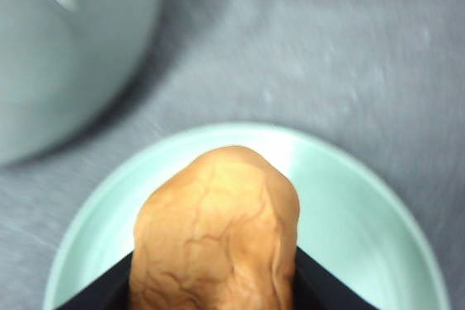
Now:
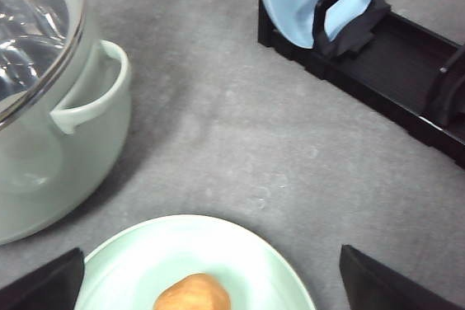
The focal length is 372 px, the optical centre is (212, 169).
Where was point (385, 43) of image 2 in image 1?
out of view
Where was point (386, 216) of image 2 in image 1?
out of view
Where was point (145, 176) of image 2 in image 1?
[182, 77]
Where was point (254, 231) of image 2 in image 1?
[333, 147]
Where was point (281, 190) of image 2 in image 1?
[374, 91]
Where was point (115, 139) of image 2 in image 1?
[138, 19]
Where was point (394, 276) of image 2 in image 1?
on the gripper
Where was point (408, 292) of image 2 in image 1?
on the gripper
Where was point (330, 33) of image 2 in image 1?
out of view
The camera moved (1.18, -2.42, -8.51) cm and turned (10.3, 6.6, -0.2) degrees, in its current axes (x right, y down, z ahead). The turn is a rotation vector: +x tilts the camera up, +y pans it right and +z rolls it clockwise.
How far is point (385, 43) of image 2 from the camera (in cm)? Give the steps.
Match in image 1: out of view, so can't triangulate
Estimated depth ≈ 40.9 cm
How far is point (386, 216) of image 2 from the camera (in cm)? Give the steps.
Match in image 1: out of view, so can't triangulate
Estimated depth ≈ 31.7 cm
